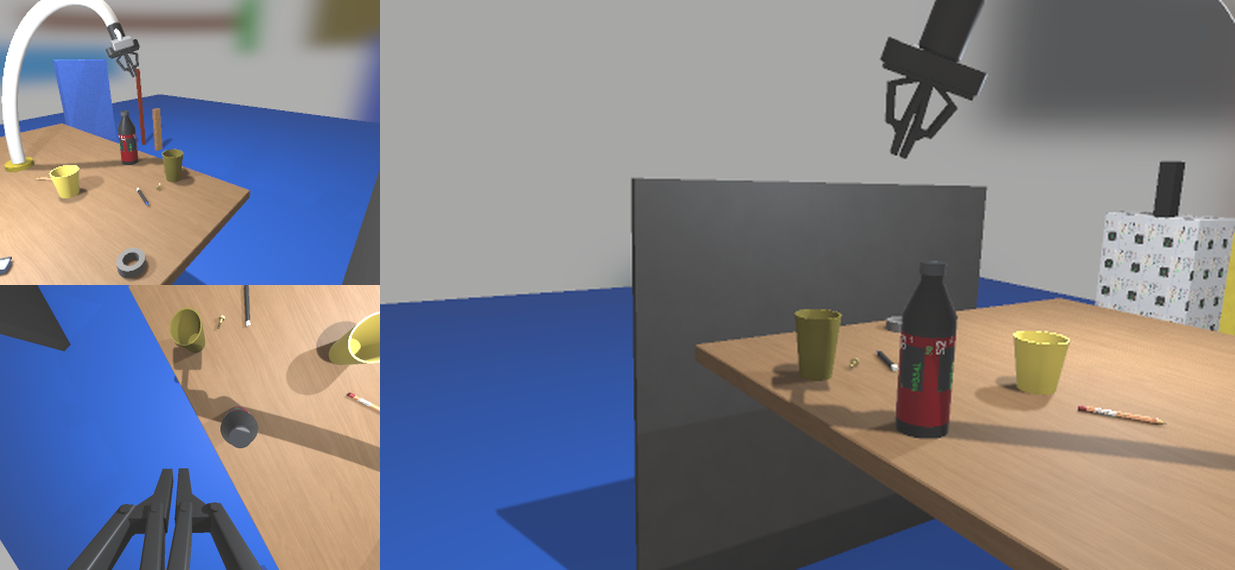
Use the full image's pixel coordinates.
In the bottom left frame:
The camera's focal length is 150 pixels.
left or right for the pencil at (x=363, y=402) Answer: right
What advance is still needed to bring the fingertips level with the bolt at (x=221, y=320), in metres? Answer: 0.343 m
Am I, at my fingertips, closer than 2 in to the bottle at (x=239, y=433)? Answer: no
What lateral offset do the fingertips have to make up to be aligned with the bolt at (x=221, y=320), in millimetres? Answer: 88 mm right
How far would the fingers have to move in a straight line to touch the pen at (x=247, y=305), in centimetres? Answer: 40.6 cm
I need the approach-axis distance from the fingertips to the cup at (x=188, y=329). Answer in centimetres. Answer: 34.0 cm
